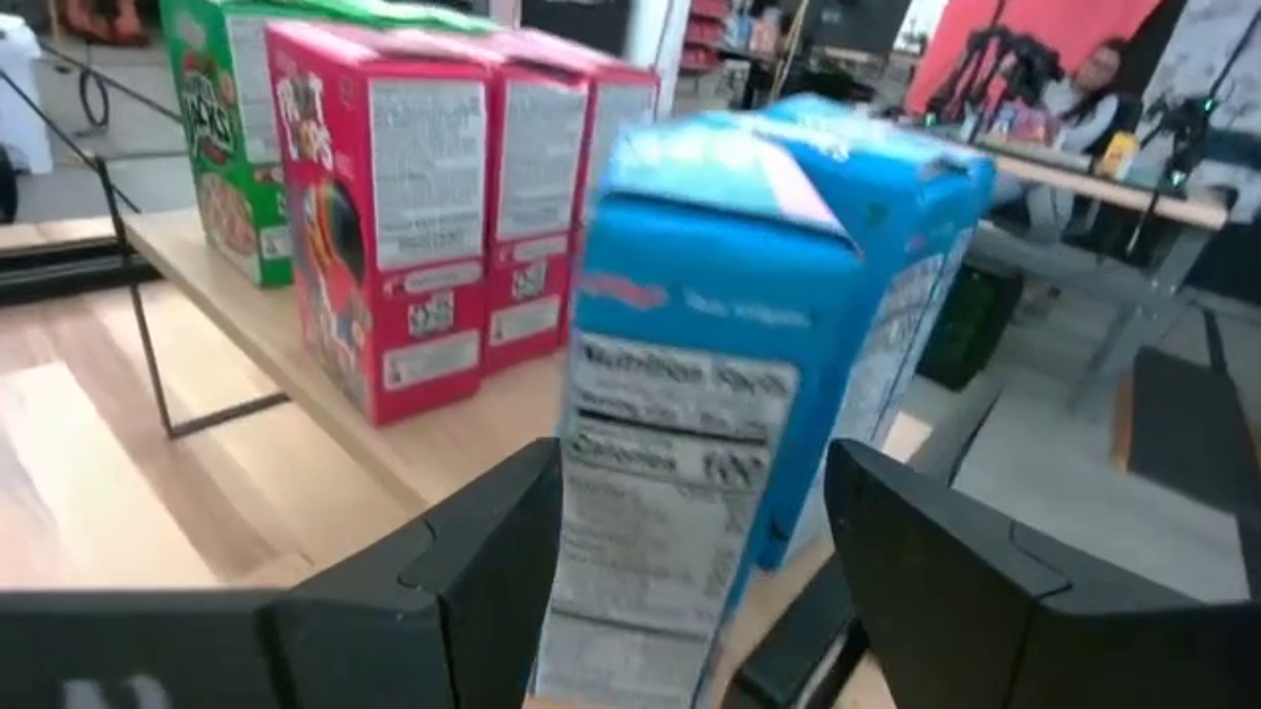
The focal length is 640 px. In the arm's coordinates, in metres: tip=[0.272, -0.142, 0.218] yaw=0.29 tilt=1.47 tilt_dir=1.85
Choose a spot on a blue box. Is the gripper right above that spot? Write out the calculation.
Blue box: pixel (903, 184)
Going straight down, the gripper lands: below the picture
Offset right in the picture ≈ 0.045 m
Offset up in the picture ≈ 0.061 m
Picture right, in the arm's axes = (cos(yaw), sin(yaw)) = (cos(0.29), sin(0.29)) = (0.958, 0.286)
Picture up, in the arm's axes = (-sin(yaw), cos(yaw)) = (-0.286, 0.958)
Move = offset right × picture right + offset up × picture up = 0.045 × (0.958, 0.286) + 0.061 × (-0.286, 0.958) = (0.026, 0.071) m
New position = tip + move = (0.272, -0.142) + (0.026, 0.071) = (0.298, -0.071) m
Length of the move = √(0.026² + 0.071²) = 0.076 m
Lined up (within 0.02 m)? 0.076 ≥ 0.02, so no
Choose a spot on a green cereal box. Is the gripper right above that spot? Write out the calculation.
Green cereal box: pixel (243, 180)
Going straight down, the gripper lands: below the picture
Offset right in the picture ≈ -0.188 m
Offset up in the picture ≈ 0.196 m
Picture right, in the arm's axes = (cos(yaw), sin(yaw)) = (cos(0.29), sin(0.29)) = (0.958, 0.286)
Picture up, in the arm's axes = (-sin(yaw), cos(yaw)) = (-0.286, 0.958)
Move = offset right × picture right + offset up × picture up = -0.188 × (0.958, 0.286) + 0.196 × (-0.286, 0.958) = (-0.236, 0.134) m
New position = tip + move = (0.272, -0.142) + (-0.236, 0.134) = (0.036, -0.008) m
Length of the move = √((-0.236)² + 0.134²) = 0.271 m
Lined up (within 0.02 m)? 0.271 ≥ 0.02, so no
